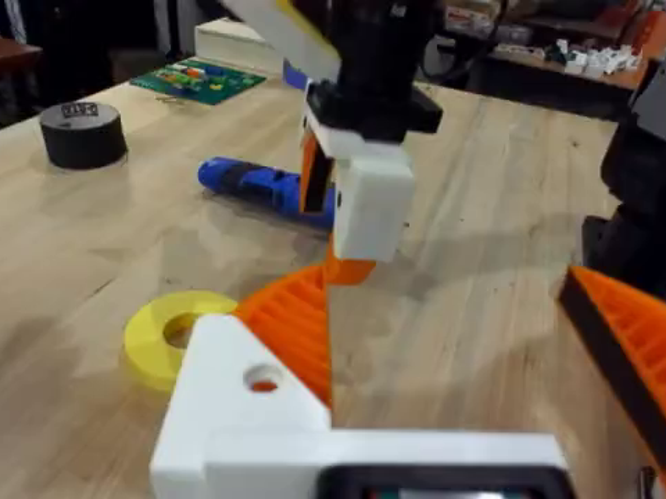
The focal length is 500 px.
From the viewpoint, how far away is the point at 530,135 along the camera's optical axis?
782 millimetres

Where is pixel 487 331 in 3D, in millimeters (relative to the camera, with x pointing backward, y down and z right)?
(-414, 68, 127)

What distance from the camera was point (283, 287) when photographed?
17.4 centimetres

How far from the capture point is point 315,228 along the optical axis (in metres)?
0.515

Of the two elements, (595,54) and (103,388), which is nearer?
(103,388)

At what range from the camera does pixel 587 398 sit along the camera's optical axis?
0.367m

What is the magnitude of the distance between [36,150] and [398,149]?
506 mm

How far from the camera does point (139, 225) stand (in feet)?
1.609

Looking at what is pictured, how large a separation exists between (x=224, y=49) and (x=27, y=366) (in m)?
0.739

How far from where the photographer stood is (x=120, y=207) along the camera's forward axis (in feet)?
1.682

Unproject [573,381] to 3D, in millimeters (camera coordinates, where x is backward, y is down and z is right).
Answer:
(-380, 99, 180)

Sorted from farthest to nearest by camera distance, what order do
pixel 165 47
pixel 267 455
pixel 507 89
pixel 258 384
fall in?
1. pixel 165 47
2. pixel 507 89
3. pixel 258 384
4. pixel 267 455

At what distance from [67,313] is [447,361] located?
0.293 m

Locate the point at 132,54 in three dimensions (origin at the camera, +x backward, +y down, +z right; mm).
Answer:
(-2308, -890, -915)

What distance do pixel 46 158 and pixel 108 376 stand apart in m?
0.355

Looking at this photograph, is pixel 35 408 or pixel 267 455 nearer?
pixel 267 455

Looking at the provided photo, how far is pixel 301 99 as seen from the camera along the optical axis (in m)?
0.822

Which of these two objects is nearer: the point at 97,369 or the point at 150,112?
the point at 97,369

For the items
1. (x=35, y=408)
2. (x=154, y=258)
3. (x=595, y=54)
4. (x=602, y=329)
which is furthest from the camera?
(x=595, y=54)

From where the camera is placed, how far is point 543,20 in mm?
1768

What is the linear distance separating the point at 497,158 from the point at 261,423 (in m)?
0.652

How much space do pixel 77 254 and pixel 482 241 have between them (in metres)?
0.389

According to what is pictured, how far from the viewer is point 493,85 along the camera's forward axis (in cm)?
183.5
